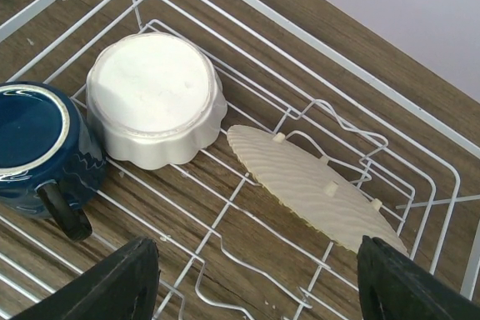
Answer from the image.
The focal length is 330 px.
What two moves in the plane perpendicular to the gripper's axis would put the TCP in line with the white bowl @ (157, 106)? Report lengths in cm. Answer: left by 9.1, down by 2.6
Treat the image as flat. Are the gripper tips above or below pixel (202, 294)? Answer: above
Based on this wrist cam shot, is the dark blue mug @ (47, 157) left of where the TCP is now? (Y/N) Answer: Y
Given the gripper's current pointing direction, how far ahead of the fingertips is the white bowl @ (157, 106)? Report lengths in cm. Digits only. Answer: 20.6
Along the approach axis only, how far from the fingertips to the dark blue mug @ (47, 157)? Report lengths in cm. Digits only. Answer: 11.7
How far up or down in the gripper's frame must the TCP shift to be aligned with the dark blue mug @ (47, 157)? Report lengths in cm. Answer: down by 3.1
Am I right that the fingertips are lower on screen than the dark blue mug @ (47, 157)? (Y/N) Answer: Y
